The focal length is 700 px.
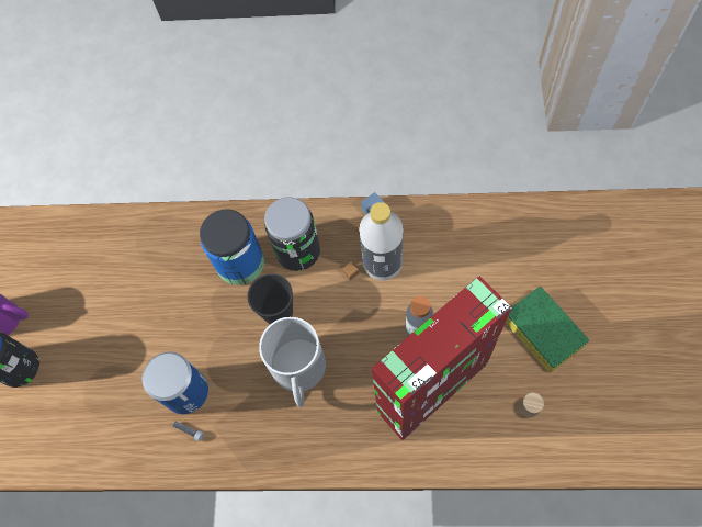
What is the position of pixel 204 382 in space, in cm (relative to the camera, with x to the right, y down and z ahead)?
(-23.3, 18.9, 111.8)

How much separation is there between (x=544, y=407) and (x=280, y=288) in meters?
0.461

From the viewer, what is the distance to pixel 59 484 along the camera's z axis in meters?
1.097

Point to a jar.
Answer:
[231, 246]

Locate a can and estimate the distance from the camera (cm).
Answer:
(174, 382), 103.6 cm

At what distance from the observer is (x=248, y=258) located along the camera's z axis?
113.6cm

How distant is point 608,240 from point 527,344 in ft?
0.793

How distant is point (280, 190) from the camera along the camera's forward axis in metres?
2.234

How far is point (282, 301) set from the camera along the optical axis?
119.0cm

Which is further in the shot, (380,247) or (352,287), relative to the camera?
(352,287)

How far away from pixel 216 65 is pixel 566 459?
187.2cm

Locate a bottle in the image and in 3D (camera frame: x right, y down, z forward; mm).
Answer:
(382, 242), at (47, -32, 1069)

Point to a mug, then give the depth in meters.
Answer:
(292, 355), 1.152 meters

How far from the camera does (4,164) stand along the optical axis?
92.08 inches

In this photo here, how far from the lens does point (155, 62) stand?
2.469 m

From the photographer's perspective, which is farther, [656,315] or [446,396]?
[656,315]

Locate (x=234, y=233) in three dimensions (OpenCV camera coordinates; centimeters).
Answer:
(-18.3, -4.7, 110.3)

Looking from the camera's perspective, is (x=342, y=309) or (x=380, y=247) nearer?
(x=380, y=247)

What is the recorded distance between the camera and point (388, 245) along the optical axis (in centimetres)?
107.5

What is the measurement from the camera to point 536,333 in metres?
1.107

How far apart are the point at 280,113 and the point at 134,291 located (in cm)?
126.5
